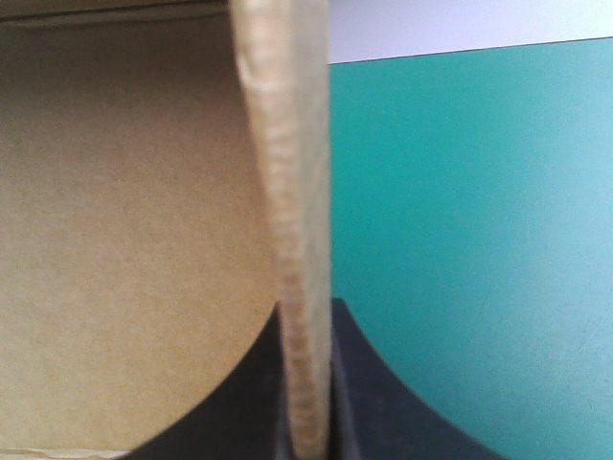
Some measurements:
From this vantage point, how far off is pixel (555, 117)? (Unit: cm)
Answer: 48.9 centimetres
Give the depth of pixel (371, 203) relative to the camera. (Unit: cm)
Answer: 55.9 centimetres
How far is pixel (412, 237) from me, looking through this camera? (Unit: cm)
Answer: 50.6 centimetres
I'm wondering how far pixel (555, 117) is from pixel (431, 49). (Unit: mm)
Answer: 210 millimetres
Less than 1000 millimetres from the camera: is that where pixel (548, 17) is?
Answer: yes
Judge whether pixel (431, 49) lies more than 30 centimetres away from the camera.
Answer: yes
